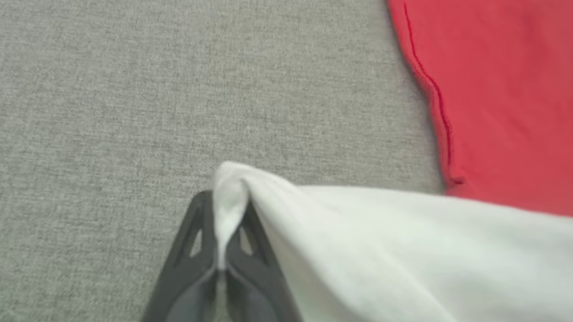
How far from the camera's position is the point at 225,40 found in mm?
172

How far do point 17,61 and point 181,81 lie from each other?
6.3 centimetres

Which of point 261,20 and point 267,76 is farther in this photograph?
point 261,20

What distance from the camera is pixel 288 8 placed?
0.197 metres

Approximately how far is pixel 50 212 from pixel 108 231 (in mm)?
19

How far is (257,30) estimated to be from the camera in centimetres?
18.1

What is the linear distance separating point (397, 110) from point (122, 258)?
0.382ft

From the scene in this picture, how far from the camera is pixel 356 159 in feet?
0.491

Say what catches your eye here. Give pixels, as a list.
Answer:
- white cloth (426,273)
- garment (387,262)

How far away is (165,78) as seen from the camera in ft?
0.496

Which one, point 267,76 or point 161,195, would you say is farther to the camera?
point 267,76

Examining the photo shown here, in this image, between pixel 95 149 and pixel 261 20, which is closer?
pixel 95 149

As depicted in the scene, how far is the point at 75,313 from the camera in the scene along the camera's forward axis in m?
0.097

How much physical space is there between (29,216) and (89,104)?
1.82 inches

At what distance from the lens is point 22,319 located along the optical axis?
9.2cm

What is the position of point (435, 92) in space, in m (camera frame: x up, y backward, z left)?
(0.027, -0.175, -0.057)

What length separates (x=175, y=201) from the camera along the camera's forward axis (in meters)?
0.122

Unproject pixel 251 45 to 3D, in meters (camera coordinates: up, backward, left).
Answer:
(0.049, -0.174, 0.015)
